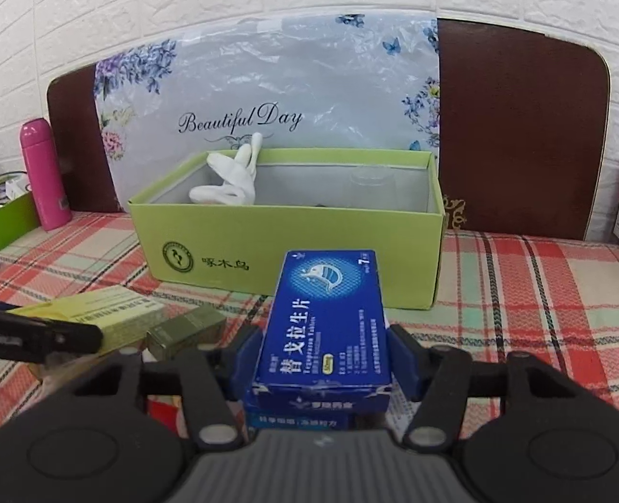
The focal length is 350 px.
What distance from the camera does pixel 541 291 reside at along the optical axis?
0.917 feet

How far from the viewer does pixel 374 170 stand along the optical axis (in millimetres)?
385

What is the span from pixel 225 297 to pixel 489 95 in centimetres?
34.1

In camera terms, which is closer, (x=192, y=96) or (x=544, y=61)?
(x=544, y=61)

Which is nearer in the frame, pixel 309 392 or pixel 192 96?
pixel 309 392

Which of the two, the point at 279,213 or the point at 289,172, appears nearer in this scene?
the point at 279,213

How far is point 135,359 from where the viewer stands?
8.2 cm

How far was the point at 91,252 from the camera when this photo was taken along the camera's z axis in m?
0.413

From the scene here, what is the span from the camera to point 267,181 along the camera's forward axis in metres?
0.427

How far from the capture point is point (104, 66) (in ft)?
1.385

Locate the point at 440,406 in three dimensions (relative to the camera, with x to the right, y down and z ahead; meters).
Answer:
(0.027, 0.032, 0.066)

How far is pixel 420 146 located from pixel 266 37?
0.706ft

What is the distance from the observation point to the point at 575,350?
0.218 meters

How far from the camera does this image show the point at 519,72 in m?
0.299

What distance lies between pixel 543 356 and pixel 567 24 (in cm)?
36.2

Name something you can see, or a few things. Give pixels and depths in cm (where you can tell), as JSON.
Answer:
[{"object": "dark blue medicine box", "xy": [327, 318], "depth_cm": 14.7}, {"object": "small olive box", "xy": [187, 333], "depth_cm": 24.1}, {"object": "red tape roll", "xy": [163, 409]}]

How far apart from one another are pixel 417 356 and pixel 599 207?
0.422 m

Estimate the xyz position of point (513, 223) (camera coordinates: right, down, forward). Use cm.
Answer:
(24.6, -3.3, 38.1)
